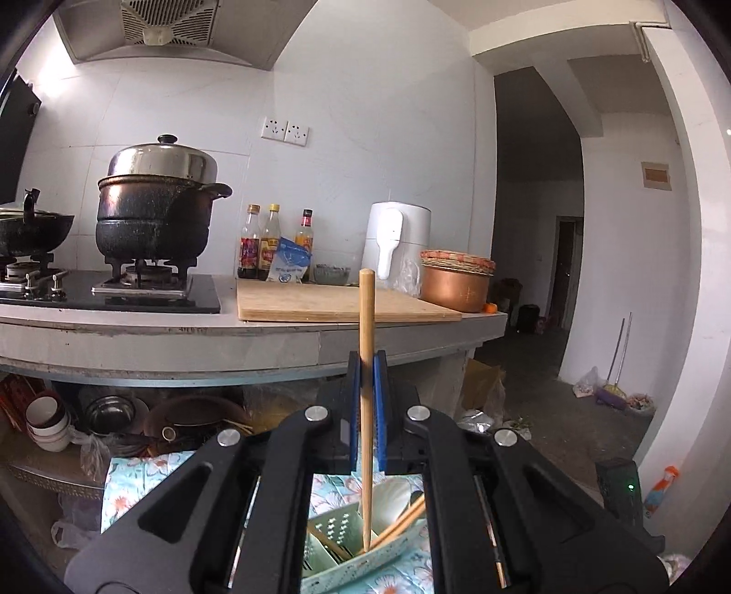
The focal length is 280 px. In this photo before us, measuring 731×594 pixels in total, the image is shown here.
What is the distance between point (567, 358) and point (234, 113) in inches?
119.39

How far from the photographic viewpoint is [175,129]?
642 millimetres

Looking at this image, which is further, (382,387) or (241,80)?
(241,80)

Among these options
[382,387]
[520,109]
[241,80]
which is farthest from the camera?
[520,109]

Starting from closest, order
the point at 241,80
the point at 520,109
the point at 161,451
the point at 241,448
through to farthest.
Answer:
the point at 241,448 < the point at 161,451 < the point at 241,80 < the point at 520,109

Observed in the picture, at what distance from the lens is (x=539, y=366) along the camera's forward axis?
2542 mm

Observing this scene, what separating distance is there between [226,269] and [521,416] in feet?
6.256

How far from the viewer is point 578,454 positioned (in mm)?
1051

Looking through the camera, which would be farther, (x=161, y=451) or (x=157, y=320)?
(x=161, y=451)

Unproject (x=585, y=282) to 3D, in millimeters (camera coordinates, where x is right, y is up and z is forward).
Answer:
(2007, 74, 2009)

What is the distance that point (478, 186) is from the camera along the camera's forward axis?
1.477 m

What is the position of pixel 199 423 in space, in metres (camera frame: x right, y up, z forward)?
(-0.387, -0.306, 0.510)

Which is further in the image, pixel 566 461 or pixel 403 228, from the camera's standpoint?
pixel 566 461

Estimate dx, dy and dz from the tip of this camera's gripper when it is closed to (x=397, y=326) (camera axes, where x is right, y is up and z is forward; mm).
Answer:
(56, -32, 388)

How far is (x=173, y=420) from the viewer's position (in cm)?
49.1

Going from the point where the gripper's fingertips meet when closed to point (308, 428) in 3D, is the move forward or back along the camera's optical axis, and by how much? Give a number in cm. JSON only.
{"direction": "back", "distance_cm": 6.0}

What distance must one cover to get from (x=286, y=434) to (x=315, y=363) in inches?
14.88

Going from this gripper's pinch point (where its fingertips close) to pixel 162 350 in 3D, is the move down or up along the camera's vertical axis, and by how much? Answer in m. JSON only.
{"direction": "down", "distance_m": 0.046}

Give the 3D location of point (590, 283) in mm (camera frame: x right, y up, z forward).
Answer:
(2032, 69, 1965)

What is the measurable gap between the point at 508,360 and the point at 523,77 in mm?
3158

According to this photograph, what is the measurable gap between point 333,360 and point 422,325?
20.2 cm

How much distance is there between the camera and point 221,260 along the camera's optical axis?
82.4 cm

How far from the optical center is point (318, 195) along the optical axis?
3.189ft

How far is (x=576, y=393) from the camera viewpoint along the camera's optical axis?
1817 millimetres

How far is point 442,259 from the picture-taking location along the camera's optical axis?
2.237 ft

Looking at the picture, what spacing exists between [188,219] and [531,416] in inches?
82.47

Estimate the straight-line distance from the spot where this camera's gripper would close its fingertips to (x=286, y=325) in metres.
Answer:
0.293
